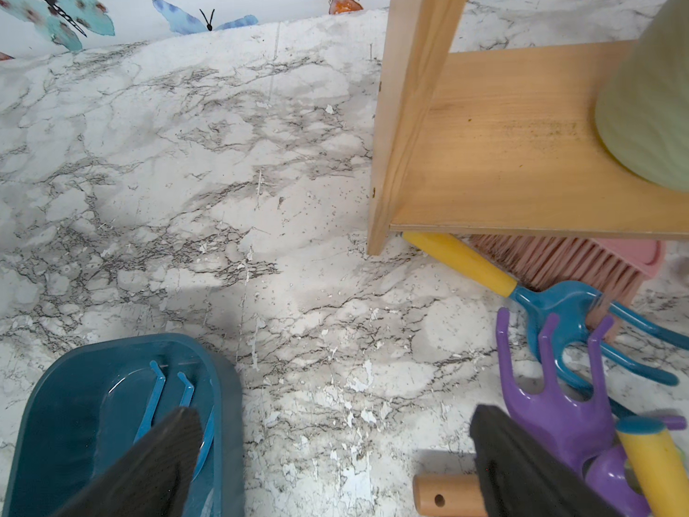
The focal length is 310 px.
Distance of the spot at pixel (422, 119) relative to the spot at pixel (59, 484), in centimetres? Answer: About 35.7 cm
I'd like the distance from the camera to the spot at pixel (550, 71). Give it in centimetres. Answer: About 25.0 cm
closer one? the spot at pixel (29, 146) / the spot at pixel (221, 301) Answer: The spot at pixel (221, 301)
How far from the camera would you say the spot at pixel (422, 119) is, in centimetres? Answer: About 12.9 cm
So how far away from us is the spot at pixel (352, 424) in this picture, in centimetres? Answer: About 26.3 cm
If I'm looking through this camera, how far away is the spot at pixel (3, 131), in centimetres? Answer: About 41.4 cm
If you stretched a string from the spot at pixel (29, 146) straight to the spot at pixel (221, 301), how long would it be, in centimetres? Answer: About 37.4 cm
